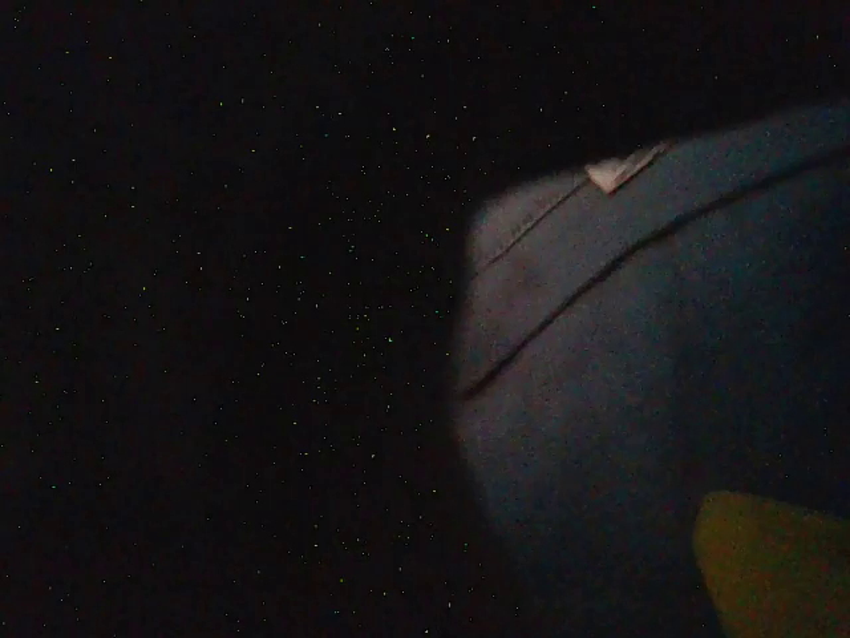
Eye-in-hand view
- In gripper coordinates, how is the white tag at <618, 173> offset from the fingertips?
- 5 centimetres right, 5 centimetres up, 6 centimetres forward.
